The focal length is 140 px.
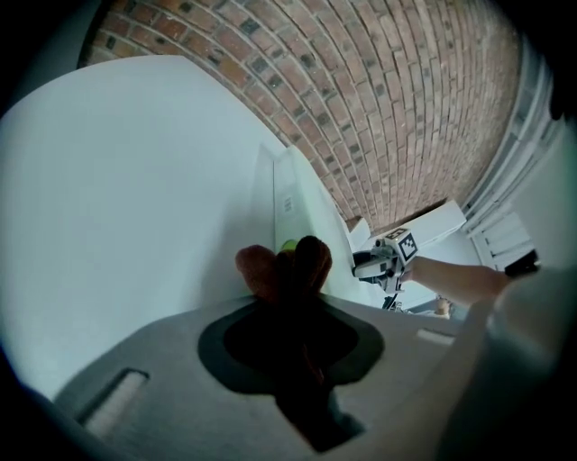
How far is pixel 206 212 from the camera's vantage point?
11.7 cm

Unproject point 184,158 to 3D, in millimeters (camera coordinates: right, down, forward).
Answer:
(-108, -73, 113)

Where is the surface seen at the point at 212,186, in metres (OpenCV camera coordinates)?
(-0.081, -0.046, 0.134)

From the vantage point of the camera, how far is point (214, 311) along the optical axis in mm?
65

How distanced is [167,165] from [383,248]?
40.7 cm

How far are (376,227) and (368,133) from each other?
106.8 cm

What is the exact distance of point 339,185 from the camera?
69.9 cm

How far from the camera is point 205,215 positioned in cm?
11.5

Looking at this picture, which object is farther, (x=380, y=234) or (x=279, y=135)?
(x=380, y=234)

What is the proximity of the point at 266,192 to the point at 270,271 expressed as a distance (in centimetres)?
15.9

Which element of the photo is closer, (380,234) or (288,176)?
(288,176)

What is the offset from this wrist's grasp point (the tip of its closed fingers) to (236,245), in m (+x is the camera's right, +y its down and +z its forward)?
(-0.059, -0.036, 0.022)

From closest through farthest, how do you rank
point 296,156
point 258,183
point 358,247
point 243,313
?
1. point 243,313
2. point 258,183
3. point 296,156
4. point 358,247

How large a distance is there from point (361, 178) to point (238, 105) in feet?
2.161

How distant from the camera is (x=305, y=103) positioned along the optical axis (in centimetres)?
34.1

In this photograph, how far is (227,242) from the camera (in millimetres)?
125

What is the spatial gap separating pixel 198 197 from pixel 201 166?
0.045 metres

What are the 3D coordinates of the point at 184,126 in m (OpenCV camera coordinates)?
(-0.129, -0.129, 0.122)

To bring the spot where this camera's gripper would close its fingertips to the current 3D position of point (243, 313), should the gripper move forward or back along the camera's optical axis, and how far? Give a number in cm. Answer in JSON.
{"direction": "back", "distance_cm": 4.4}

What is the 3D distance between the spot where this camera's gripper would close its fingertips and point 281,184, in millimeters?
178

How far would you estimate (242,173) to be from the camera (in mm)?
189

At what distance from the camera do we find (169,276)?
72 mm

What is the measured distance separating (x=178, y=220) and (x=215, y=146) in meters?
0.127

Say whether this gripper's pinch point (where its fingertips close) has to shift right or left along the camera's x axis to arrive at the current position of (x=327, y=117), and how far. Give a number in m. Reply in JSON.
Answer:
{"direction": "right", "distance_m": 0.133}

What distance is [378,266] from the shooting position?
0.880 feet

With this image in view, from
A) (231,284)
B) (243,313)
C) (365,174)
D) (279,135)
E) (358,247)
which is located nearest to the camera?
(243,313)
